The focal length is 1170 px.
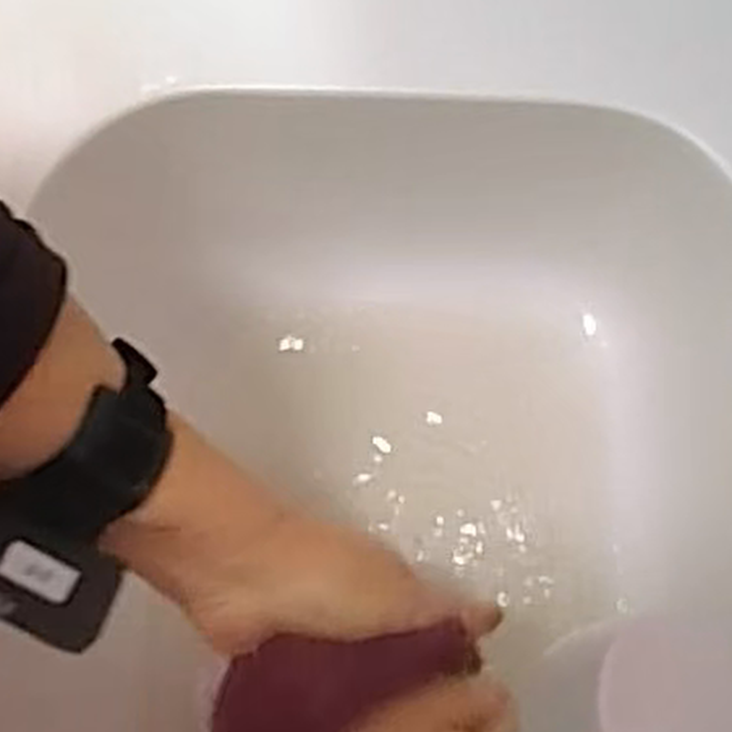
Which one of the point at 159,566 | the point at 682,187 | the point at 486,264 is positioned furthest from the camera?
the point at 486,264

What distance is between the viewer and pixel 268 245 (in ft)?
2.096

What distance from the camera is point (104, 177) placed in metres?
0.634

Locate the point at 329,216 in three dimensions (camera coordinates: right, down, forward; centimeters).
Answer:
(-1.9, -7.9, 62.5)

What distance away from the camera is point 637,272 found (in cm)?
56.9

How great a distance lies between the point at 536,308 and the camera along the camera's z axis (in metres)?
0.602

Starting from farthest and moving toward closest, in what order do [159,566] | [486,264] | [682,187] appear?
[486,264] → [682,187] → [159,566]

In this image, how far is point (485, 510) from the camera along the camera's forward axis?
0.621m

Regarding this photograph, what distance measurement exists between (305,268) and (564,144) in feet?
0.521

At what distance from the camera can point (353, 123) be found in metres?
0.595

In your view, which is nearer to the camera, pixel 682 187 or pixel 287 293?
pixel 682 187

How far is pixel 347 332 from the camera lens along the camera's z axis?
0.645 m

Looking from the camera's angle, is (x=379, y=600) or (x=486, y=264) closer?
(x=379, y=600)

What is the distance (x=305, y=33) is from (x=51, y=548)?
0.306 meters

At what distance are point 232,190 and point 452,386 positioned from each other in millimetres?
156

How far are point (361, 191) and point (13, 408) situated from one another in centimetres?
26.3

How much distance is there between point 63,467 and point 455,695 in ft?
0.604

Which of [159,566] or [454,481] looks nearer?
[159,566]

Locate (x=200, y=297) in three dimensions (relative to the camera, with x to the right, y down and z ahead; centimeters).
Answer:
(-9.0, -3.7, 65.5)

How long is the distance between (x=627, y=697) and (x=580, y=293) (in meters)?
0.380

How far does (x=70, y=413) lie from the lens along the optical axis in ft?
1.339

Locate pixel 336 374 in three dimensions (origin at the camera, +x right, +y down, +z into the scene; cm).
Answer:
(-1.6, 0.5, 65.2)

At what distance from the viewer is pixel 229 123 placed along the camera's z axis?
611 mm
